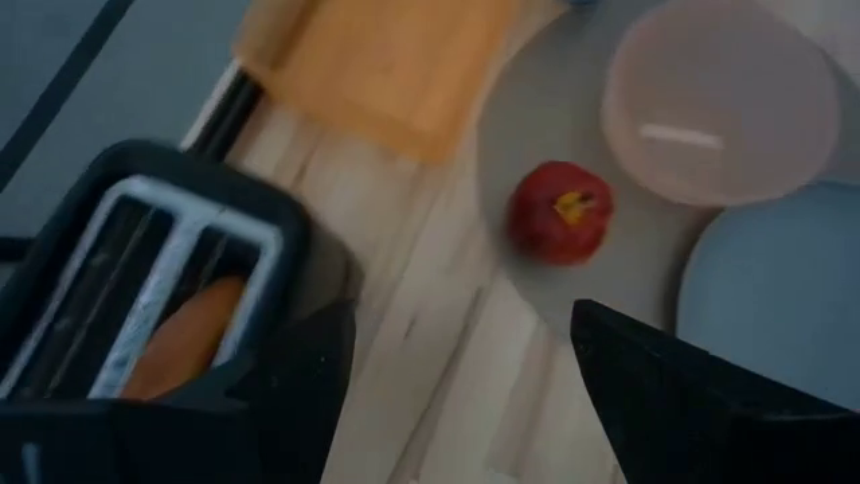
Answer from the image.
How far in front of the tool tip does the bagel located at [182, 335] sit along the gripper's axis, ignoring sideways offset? Close to 68 mm.
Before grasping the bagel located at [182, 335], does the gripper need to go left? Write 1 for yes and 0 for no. 1
